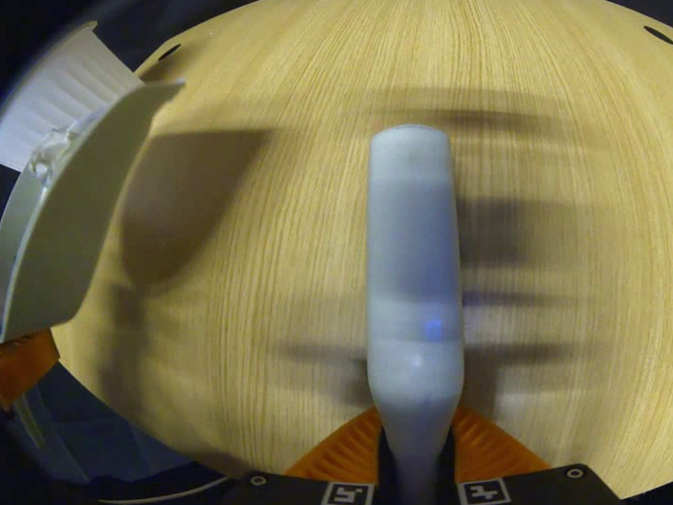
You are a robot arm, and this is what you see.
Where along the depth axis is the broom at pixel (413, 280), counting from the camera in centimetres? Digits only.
10.0
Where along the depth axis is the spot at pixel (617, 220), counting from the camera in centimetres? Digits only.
11.0
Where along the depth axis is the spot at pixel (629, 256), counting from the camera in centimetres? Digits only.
10.4
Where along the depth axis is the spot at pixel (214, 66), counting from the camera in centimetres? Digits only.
26.2
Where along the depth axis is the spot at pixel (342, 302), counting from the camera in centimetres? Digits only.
15.1
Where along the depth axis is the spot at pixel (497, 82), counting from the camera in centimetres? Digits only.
15.4
